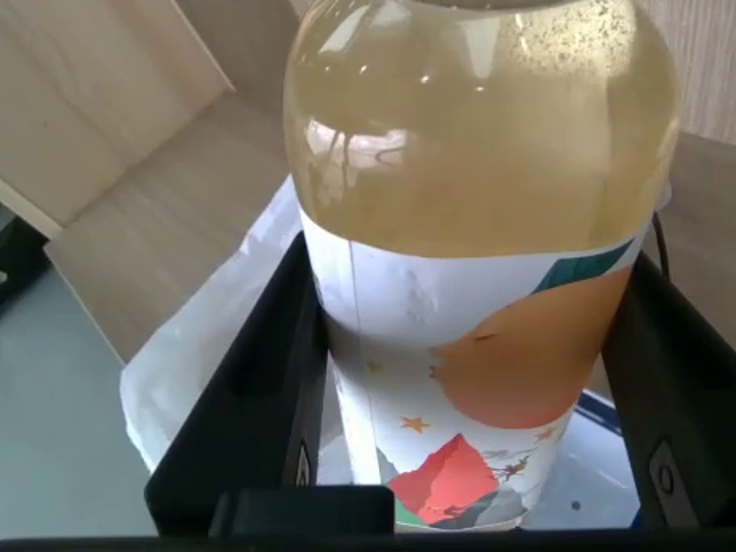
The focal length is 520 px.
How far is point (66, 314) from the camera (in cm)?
175.3
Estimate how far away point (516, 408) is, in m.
0.103
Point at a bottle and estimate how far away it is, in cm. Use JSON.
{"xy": [482, 93], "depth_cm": 7.1}
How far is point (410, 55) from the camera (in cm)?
7.2
